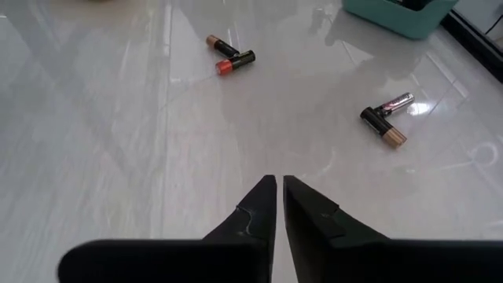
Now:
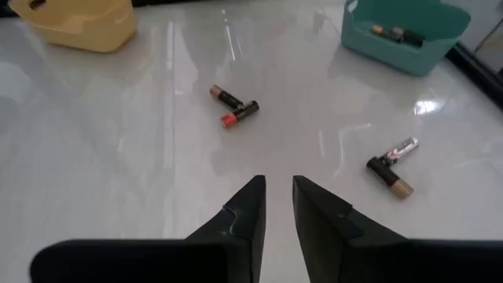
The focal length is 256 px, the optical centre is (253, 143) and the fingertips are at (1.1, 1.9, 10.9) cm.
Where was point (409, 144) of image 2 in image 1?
[405, 98]
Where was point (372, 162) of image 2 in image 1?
[366, 112]
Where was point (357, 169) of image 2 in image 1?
[351, 119]
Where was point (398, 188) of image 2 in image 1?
[390, 136]
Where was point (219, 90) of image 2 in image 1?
[216, 38]
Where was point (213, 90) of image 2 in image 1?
[209, 39]
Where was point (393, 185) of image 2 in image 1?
[385, 133]
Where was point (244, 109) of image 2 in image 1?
[240, 57]
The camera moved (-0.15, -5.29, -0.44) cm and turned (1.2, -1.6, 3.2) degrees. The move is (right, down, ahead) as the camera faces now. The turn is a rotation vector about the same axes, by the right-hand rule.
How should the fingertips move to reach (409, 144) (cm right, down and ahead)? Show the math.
Match in image 1: (405, 98)
Lens distortion: small
Corrected for the turn = (405, 98) rotated by (-1.2, 1.6, -3.2) degrees = (412, 94)
Parallax in y = 94 - 144 = -50 px
Pixels from centre = 94 - 143 = -49 px
Depth = (focal length × move down - pixels from centre × move ahead) / parallax = (256 × (-5.29) - (-49) × (-0.44)) / (-50) = (-1354.24 - 21.56) / (-50) = -1375.8 / (-50) = 27.5 cm
Right of the camera ≈ 17.0 cm
Down from the camera ≈ 0.1 cm
Offset = (right, down, depth) - fingertips = (17.0, 0.1, 27.5) - (1.1, 1.9, 10.9) = (15.9, -1.8, 16.6) cm
Would the fingertips close on that exact spot? no
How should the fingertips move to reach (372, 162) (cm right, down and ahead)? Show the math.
Match in image 1: (366, 112)
Lens distortion: small
Corrected for the turn = (366, 112) rotated by (-1.2, 1.6, -3.2) degrees = (373, 111)
Parallax in y = 111 - 162 = -51 px
Pixels from centre = 111 - 143 = -32 px
Depth = (focal length × move down - pixels from centre × move ahead) / parallax = (256 × (-5.29) - (-32) × (-0.44)) / (-51) = (-1354.24 - 14.08) / (-51) = -1368.32 / (-51) = 26.8 cm
Right of the camera = (x - centre x) × depth / focal length = (372 - 253) × 26.8 / 256 = 12.5 cm
Down from the camera = (y - centre y) × depth / focal length = (162 - 143) × 26.8 / 256 = 2.0 cm
Offset = (right, down, depth) - fingertips = (12.5, 2.0, 26.8) - (1.1, 1.9, 10.9) = (11.4, 0.1, 15.9) cm
Would the fingertips close on that exact spot? no
